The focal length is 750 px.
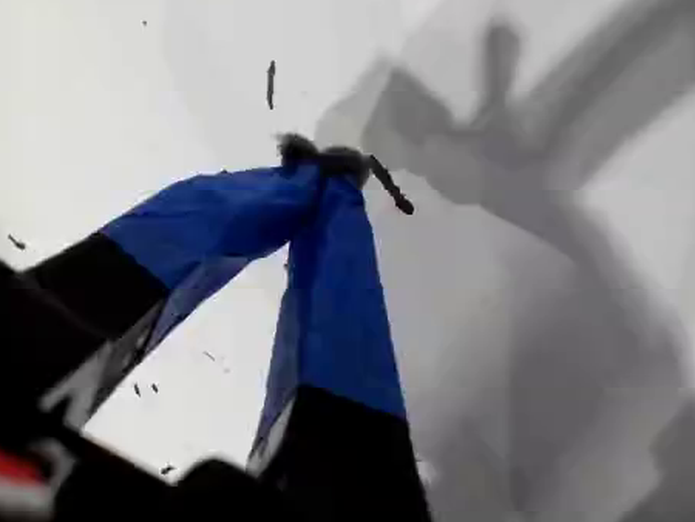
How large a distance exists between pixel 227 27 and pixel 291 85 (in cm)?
2.7

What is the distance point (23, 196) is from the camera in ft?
0.923

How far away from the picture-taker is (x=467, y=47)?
16.6cm

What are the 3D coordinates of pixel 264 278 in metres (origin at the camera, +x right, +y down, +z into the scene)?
(-0.024, 0.005, 0.216)

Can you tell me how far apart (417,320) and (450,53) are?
65 millimetres

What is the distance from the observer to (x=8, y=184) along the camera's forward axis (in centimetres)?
28.6

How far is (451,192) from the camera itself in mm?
176

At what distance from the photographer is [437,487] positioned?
197 mm

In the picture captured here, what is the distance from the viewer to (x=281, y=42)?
0.194 metres

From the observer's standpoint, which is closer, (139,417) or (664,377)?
(664,377)

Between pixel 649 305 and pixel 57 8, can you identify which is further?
pixel 57 8

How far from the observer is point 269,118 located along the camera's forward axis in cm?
20.3

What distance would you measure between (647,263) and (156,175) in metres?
0.146

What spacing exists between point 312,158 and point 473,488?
0.302ft

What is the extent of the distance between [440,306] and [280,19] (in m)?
0.084

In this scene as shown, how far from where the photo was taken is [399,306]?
0.192 m

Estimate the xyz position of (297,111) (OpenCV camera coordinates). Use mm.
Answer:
(-13, -39, 197)

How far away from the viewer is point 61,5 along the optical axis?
243mm

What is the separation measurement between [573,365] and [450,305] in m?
0.031

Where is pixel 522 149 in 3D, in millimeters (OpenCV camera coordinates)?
(37, -24, 164)

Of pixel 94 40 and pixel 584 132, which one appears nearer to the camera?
pixel 584 132
